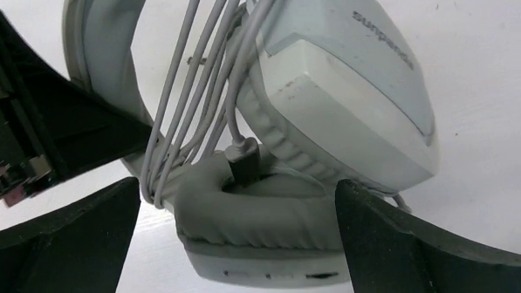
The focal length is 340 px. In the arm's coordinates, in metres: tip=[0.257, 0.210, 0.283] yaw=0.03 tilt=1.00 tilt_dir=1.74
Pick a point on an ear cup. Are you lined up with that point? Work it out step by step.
Ear cup: pixel (285, 212)
Where the gripper would land, going straight down: (252, 187)
Gap right in the picture ≈ 0.021 m
Gap up in the picture ≈ -0.011 m
Picture right, in the arm's axes = (cos(yaw), sin(yaw)) = (cos(0.03), sin(0.03)) = (1.000, 0.030)
Picture up, in the arm's axes = (-sin(yaw), cos(yaw)) = (-0.030, 1.000)
Move = gap right * picture right + gap up * picture up = 0.021 * (1.000, 0.030) + (-0.011) * (-0.030, 1.000) = (0.021, -0.010) m
Goal = tip + move = (0.257, 0.210) + (0.021, -0.010) = (0.278, 0.200) m
Distance to move = sqrt(0.021^2 + (-0.010)^2) = 0.023 m
Lined up (within 0.02 m)? 0.023 >= 0.02, so no
